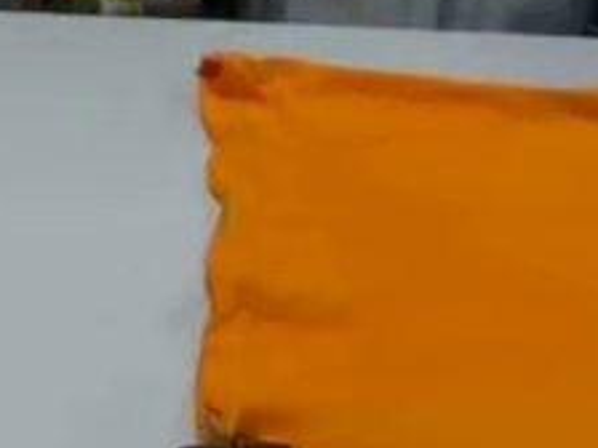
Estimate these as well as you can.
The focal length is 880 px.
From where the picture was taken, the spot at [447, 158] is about 51.7 centimetres away.
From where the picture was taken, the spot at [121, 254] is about 39.3 centimetres away.
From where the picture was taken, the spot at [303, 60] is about 59.2 centimetres away.
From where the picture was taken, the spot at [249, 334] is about 34.5 centimetres away.
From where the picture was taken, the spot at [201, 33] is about 67.8 centimetres away.
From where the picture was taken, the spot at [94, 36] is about 64.9 centimetres away.
